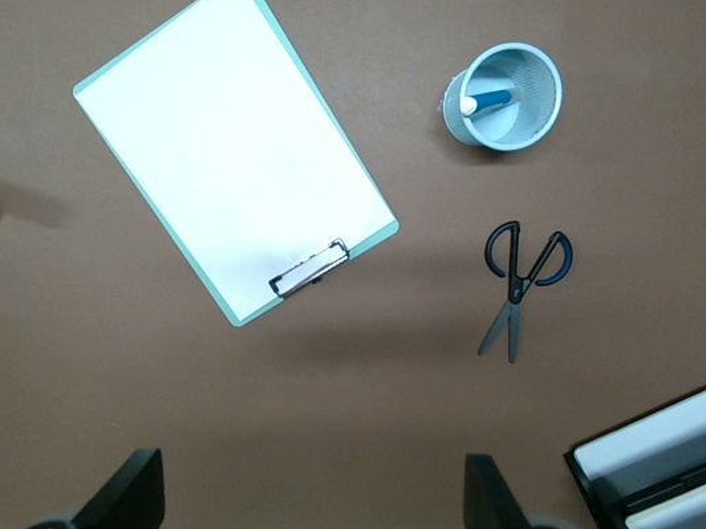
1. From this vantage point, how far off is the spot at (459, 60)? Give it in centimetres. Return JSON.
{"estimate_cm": 53.7}
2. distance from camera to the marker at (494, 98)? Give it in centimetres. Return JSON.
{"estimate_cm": 47.3}
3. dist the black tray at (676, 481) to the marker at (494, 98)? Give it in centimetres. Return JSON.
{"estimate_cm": 42.8}
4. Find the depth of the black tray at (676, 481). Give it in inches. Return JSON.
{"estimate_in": 20.3}
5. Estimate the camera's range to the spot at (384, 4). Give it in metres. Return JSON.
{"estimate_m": 0.527}
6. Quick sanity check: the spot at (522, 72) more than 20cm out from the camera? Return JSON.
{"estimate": true}
